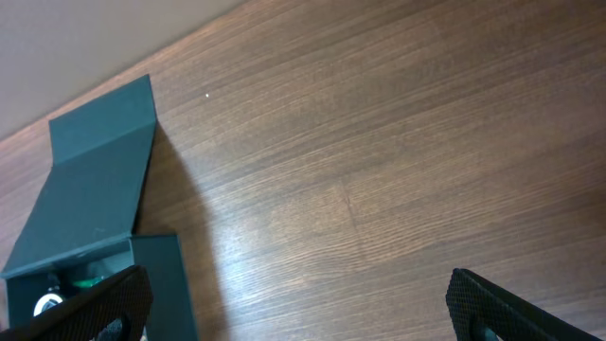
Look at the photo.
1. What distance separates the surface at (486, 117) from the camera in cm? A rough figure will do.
33 cm.
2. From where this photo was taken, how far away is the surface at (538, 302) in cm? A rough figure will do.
29 cm.
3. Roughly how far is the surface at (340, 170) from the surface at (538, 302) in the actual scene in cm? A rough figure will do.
23 cm.
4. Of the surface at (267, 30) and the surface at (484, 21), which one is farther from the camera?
The surface at (267, 30).
